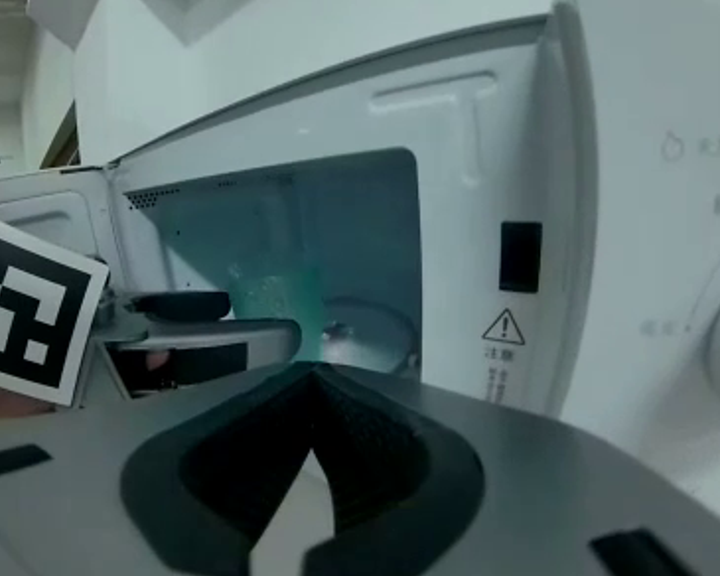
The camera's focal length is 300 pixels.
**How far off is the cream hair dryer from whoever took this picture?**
I can't answer that: there isn't a cream hair dryer in the photo.

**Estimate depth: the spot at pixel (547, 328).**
8.2 centimetres

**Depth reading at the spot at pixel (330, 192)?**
40.4 centimetres

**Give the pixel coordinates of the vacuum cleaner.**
I'd need a view that shows the vacuum cleaner, and this one doesn't.

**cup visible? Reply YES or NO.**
YES

